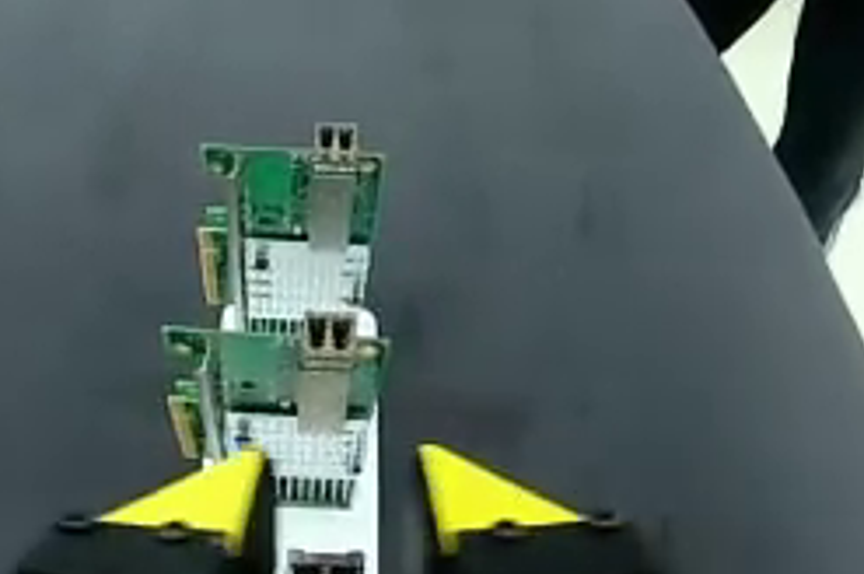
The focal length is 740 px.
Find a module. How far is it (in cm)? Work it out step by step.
Pixel: (288, 239)
Endpoints: (201, 227), (376, 227)
Apparent size = 376 − 201 = 175 px
True size ≈ 6.7 cm
Depth = focal length × true size / apparent size = 740 × 6.7 / 175 = 28.3 cm
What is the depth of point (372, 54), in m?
0.541
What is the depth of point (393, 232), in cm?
42.4
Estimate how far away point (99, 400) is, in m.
0.337
